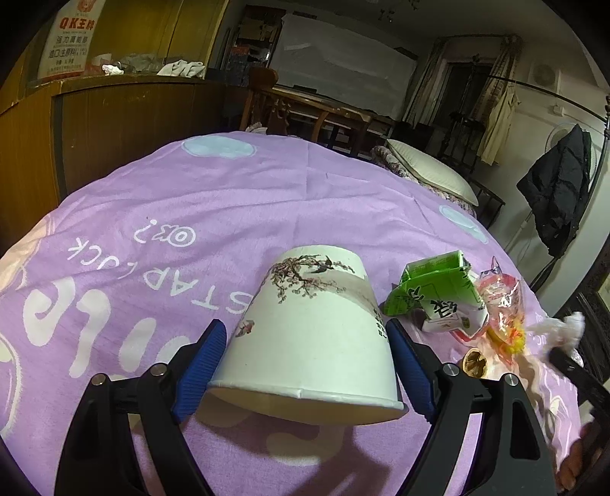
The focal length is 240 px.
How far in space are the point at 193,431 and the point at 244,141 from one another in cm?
54.2

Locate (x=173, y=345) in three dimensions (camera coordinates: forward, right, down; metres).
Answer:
(0.116, -0.078, 0.050)

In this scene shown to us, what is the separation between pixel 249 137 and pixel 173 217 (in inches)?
17.17

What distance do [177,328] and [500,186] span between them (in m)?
2.119

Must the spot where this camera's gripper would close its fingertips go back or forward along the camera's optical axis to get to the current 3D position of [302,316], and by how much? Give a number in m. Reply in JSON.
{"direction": "back", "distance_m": 0.044}

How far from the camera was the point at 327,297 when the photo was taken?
3.75 inches

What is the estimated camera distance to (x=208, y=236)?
19.5cm

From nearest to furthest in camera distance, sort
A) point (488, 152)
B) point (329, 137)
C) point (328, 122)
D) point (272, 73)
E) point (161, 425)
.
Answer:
point (161, 425) < point (272, 73) < point (488, 152) < point (328, 122) < point (329, 137)

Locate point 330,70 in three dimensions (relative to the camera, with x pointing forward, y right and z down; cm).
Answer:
(232.5, 32.0, -246.4)

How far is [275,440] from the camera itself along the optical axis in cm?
9.4

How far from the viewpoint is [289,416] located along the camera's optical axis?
8.8cm

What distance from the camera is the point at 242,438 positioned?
9.1 cm

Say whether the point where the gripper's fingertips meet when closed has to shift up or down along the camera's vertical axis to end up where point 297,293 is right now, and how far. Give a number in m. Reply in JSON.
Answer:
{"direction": "up", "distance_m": 0.021}

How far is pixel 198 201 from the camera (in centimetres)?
23.1

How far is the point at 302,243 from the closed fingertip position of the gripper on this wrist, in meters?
0.108

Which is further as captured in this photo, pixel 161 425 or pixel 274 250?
pixel 274 250

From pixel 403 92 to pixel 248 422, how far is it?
3.702 m

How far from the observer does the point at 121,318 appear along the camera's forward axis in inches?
4.42

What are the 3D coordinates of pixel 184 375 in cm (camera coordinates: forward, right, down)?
(6.3, -4.0, 3.8)

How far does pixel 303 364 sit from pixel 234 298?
102 mm

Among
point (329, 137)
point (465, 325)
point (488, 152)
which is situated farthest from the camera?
point (329, 137)

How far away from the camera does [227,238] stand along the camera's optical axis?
0.201m

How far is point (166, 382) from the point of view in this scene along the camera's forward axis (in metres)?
0.059

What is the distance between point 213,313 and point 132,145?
17.98 inches

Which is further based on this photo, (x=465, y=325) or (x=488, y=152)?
(x=488, y=152)

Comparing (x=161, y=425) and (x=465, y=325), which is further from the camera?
(x=465, y=325)

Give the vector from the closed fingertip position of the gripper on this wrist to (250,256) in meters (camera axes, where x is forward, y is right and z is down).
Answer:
(0.063, -0.046, -0.037)
